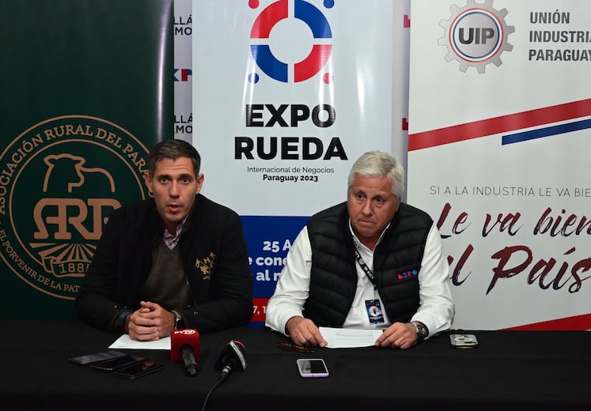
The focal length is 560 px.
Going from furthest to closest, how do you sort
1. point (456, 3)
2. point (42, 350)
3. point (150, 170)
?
point (456, 3), point (150, 170), point (42, 350)

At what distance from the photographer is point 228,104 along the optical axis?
3.27 metres

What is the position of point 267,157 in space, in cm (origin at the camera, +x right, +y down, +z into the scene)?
(-17, -28, 329)

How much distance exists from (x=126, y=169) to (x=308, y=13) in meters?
1.46

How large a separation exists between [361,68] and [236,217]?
135 centimetres

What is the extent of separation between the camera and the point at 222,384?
145cm

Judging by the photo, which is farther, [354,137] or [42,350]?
[354,137]

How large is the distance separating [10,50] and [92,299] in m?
2.05

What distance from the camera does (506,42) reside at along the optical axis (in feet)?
10.5

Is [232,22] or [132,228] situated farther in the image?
[232,22]

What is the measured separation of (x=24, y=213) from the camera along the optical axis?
3.45 meters

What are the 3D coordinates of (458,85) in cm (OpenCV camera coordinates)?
(94, -69, 321)

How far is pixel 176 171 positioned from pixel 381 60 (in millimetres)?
1549

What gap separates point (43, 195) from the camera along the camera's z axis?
3.44 m

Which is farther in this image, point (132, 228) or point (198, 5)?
point (198, 5)

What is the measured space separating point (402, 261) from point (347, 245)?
23 centimetres

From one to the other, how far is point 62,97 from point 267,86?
1.28m

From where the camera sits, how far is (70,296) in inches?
137

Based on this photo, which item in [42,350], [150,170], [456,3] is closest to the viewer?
[42,350]

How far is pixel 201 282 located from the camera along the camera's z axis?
7.59 feet

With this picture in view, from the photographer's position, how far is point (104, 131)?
345cm

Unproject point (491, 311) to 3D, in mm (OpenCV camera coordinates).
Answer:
(1151, 620, 3257)

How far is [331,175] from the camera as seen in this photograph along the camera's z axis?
3.29 metres
